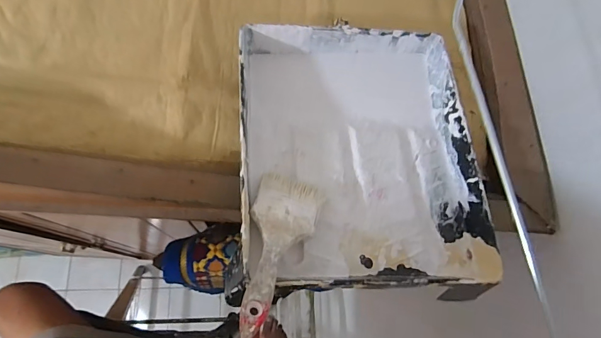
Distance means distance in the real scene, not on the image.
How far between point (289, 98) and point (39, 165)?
322 millimetres

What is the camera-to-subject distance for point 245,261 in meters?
0.384

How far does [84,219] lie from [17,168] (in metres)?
0.957

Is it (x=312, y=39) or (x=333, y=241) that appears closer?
(x=333, y=241)

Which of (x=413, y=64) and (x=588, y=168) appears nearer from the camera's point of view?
(x=588, y=168)

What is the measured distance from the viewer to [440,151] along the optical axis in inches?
20.77

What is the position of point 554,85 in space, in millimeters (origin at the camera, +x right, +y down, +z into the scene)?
(337, -112, 528)

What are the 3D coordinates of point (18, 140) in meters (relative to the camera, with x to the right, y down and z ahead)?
(-0.380, -0.038, 0.474)

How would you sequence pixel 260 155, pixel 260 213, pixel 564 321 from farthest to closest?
pixel 564 321 → pixel 260 155 → pixel 260 213

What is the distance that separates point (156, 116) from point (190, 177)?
11.9 cm

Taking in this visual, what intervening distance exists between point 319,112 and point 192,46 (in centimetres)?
21.5

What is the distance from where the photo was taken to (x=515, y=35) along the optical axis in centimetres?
60.1

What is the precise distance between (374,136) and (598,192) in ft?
0.867

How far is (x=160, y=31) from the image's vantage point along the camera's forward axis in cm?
54.9

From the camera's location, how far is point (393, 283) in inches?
16.22

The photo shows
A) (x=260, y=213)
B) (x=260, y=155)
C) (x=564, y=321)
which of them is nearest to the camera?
(x=260, y=213)

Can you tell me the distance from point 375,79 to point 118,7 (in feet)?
1.372

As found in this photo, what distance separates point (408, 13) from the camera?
0.616 m

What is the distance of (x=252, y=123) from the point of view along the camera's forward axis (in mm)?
499

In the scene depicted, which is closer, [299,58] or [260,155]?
[260,155]

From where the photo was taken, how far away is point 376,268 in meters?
0.445

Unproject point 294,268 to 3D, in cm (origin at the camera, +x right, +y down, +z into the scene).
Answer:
(-0.8, 11.0, 42.4)

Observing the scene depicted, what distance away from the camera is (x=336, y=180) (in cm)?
48.4
